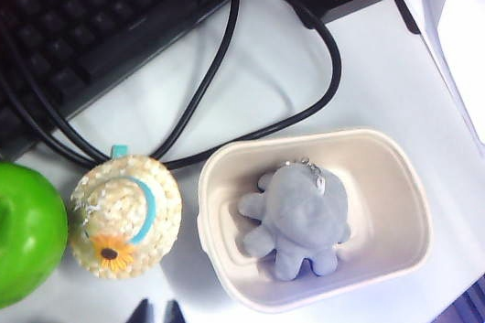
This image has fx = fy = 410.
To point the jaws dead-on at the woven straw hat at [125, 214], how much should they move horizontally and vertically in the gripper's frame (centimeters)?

It's 3.3 cm to the left and 7.0 cm down.

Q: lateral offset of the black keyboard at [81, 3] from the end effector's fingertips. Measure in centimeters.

Should be 7.9 cm to the left.

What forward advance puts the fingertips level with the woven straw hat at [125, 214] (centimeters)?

Roughly 11.8 cm.

